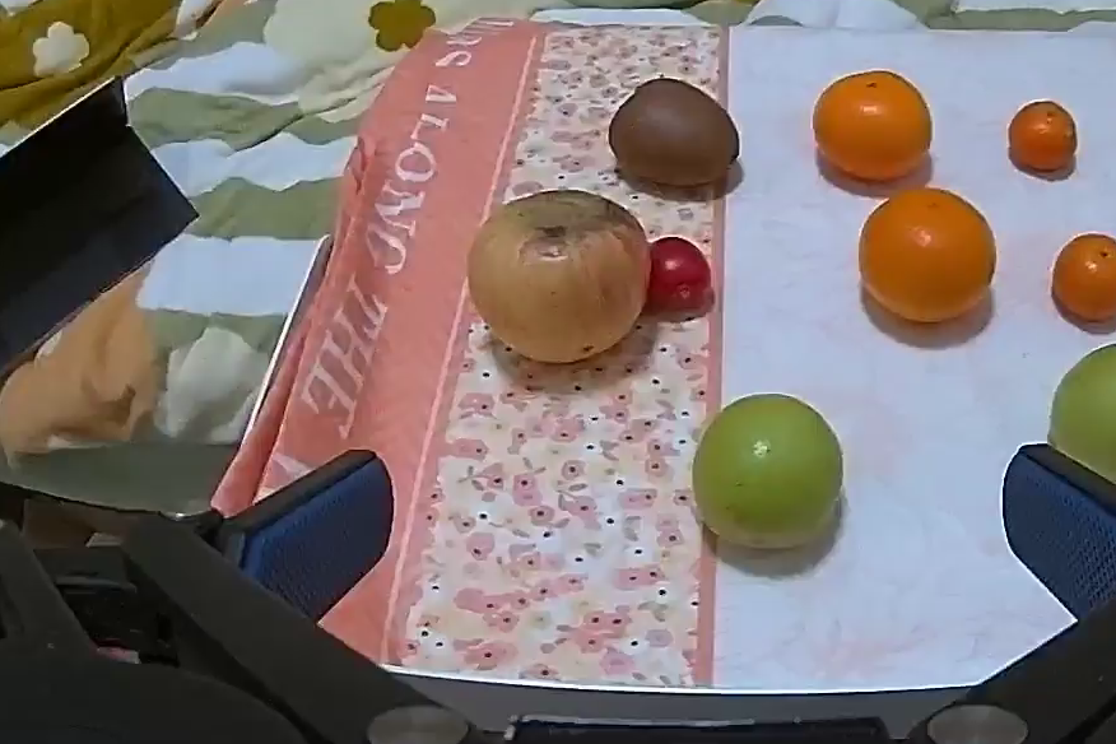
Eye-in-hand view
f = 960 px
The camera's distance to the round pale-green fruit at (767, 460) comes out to 0.30 m.
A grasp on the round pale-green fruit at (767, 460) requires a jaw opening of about 0.05 m.
